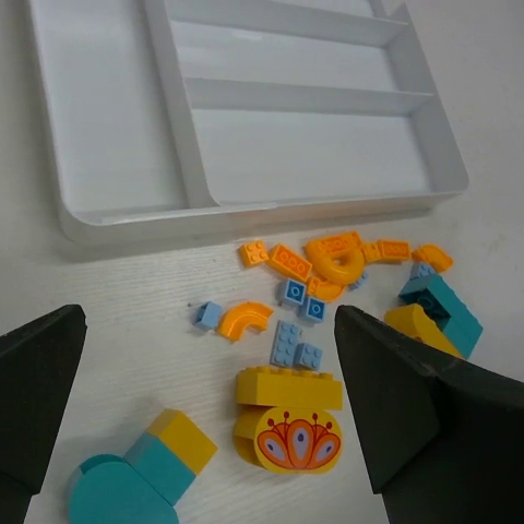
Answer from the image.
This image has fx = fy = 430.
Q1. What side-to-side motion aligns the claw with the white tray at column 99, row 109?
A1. left by 0.086 metres

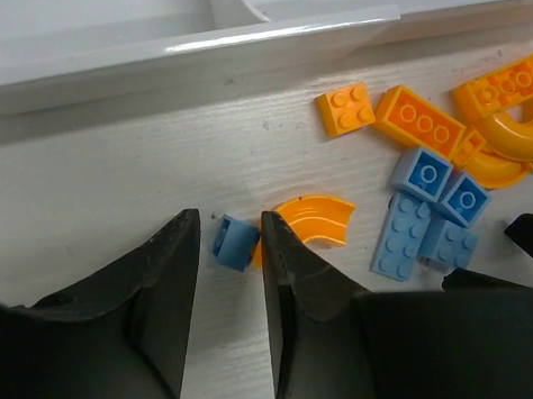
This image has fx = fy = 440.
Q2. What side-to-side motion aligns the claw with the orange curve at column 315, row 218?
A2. right by 0.028 metres

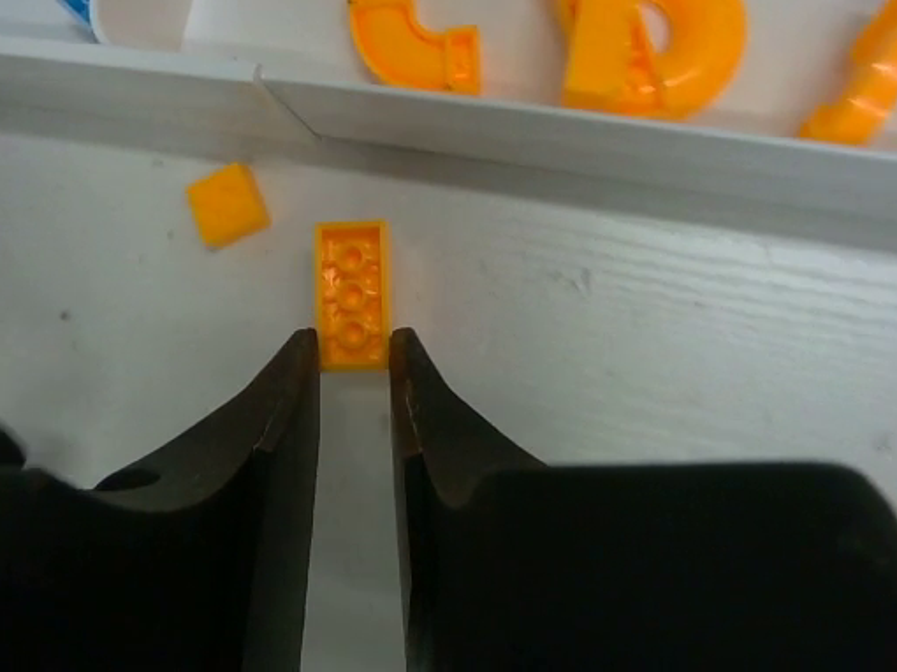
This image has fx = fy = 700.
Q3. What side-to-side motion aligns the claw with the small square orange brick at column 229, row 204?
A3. left by 0.032 metres

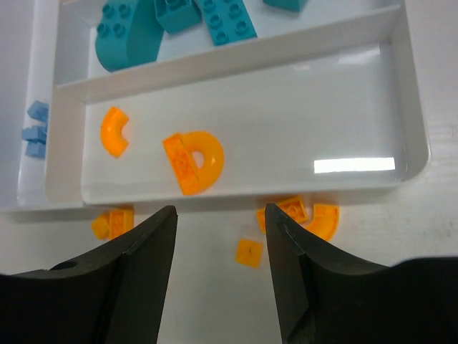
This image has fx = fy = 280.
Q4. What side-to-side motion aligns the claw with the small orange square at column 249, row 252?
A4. right by 0.018 metres

